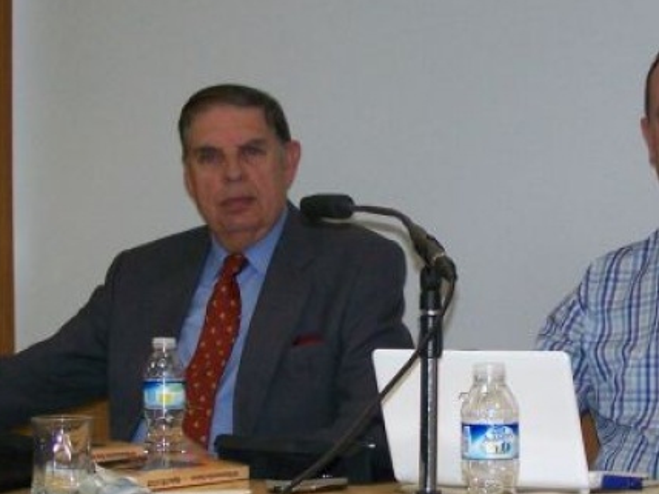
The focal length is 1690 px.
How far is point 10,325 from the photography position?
4344 millimetres

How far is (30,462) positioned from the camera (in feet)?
7.77

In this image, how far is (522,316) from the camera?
12.1 ft

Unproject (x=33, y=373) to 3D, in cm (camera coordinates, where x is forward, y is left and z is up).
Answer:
(329, 56, -24)

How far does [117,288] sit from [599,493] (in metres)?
1.44

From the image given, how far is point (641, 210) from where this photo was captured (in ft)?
11.6

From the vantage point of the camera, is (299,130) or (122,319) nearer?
(122,319)

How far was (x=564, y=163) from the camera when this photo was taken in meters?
3.65

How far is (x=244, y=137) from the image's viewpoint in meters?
3.36

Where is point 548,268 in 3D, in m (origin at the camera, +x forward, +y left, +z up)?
(3.65, -0.48, -0.05)

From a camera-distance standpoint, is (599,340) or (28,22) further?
(28,22)

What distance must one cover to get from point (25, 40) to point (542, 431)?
8.35ft

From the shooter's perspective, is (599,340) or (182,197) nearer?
(599,340)

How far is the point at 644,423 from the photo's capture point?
3.01 meters

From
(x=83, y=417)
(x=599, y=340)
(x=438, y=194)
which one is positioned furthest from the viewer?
(x=438, y=194)

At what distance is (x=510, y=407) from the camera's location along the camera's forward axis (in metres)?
1.99

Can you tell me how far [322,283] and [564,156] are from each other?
0.71 meters

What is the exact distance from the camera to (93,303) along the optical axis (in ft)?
11.3

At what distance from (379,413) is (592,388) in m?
0.76

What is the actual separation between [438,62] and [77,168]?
1.01m

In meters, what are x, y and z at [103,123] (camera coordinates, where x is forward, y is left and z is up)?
(4.27, 0.55, 0.30)

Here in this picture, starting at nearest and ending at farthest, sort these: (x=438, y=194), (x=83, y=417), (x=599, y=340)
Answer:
(x=83, y=417) < (x=599, y=340) < (x=438, y=194)

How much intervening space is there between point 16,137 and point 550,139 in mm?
1455
